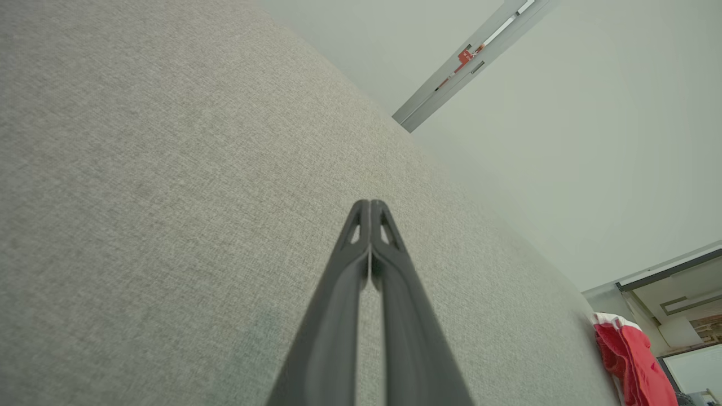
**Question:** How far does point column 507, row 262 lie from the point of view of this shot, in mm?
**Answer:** 385 millimeters, roughly.

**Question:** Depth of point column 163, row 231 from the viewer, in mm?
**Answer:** Roughly 138 millimeters from the viewpoint.

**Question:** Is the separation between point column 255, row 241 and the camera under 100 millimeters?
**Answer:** no

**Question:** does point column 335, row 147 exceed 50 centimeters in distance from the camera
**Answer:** no

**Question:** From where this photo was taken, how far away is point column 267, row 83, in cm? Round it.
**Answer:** Maybe 26 centimeters.

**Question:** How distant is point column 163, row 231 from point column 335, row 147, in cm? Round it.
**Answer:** That's roughly 16 centimeters.

